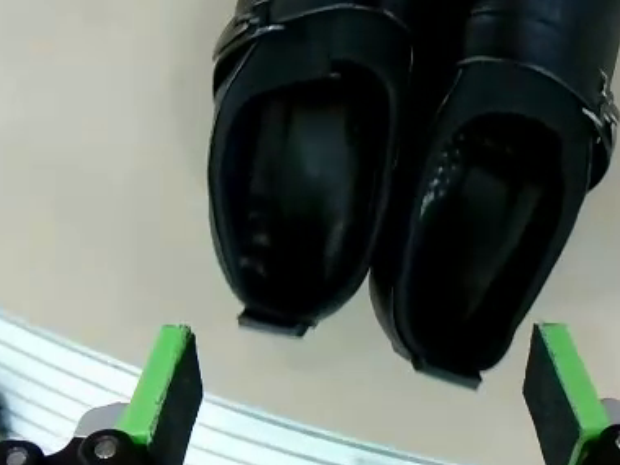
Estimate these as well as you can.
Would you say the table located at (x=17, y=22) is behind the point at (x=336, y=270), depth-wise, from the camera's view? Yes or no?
Yes

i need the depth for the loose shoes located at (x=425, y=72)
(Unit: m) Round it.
0.19 meters

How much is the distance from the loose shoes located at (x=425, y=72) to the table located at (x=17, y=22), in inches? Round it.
9 inches

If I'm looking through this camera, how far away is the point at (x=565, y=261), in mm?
289 millimeters

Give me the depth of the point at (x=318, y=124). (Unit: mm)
206 millimeters

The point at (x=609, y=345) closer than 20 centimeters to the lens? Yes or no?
No

